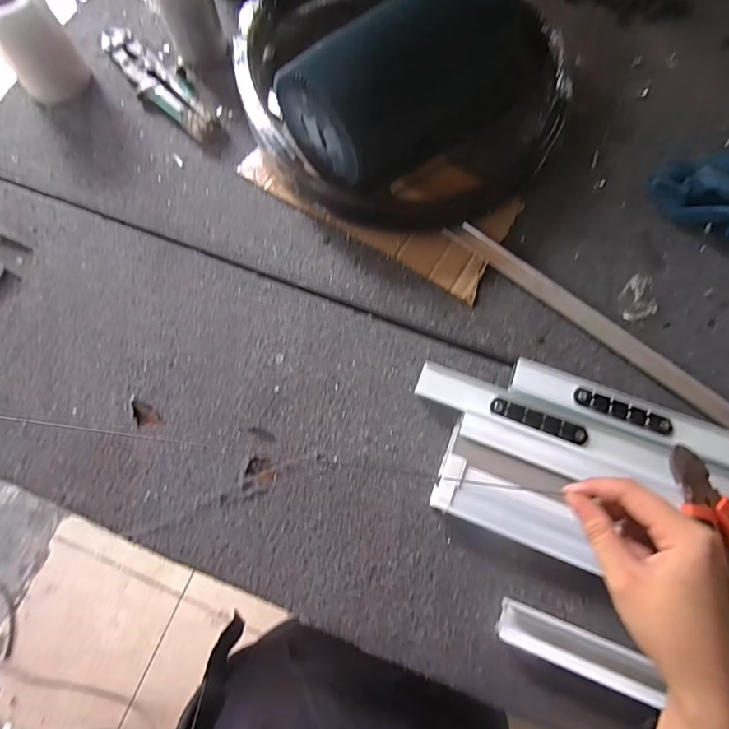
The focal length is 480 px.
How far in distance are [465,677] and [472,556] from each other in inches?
3.32

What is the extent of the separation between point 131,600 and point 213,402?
1.151 meters

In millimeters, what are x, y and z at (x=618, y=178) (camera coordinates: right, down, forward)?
(270, -198, 492)

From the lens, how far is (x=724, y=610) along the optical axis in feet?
0.924

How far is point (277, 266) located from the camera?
0.461m

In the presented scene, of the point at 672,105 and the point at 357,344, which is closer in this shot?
the point at 357,344

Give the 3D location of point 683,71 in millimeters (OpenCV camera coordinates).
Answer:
(376, -346, 535)

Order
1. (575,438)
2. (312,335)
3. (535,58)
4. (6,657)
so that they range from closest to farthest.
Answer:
(575,438) < (312,335) < (535,58) < (6,657)

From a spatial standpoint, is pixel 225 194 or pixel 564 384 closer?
pixel 564 384

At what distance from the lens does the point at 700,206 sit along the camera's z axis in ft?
1.519

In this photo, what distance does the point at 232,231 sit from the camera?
47.1 cm

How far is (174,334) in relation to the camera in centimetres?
44.2

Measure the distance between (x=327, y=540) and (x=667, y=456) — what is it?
11.11 inches

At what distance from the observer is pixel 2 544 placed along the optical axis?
52.00 inches

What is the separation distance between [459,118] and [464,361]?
0.889 ft

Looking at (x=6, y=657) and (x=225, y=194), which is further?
(x=6, y=657)

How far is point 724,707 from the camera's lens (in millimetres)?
277

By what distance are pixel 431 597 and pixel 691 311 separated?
1.176 ft

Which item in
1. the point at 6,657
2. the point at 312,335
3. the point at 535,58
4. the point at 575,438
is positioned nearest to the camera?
the point at 575,438

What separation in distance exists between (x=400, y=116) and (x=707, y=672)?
50.0cm

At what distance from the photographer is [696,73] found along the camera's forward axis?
535mm

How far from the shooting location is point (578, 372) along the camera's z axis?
0.438m

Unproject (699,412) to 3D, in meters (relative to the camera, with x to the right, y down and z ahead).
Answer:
(0.295, 0.041, 0.422)
